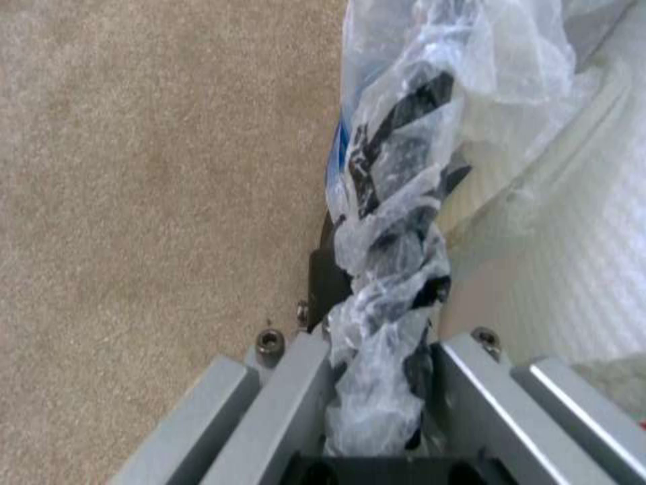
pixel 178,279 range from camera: 13.6 inches.
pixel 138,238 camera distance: 13.5 inches.
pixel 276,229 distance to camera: 14.6 inches.
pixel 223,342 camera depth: 13.5 inches.
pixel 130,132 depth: 14.1 inches.
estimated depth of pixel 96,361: 12.6 inches.
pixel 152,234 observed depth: 13.6 inches.
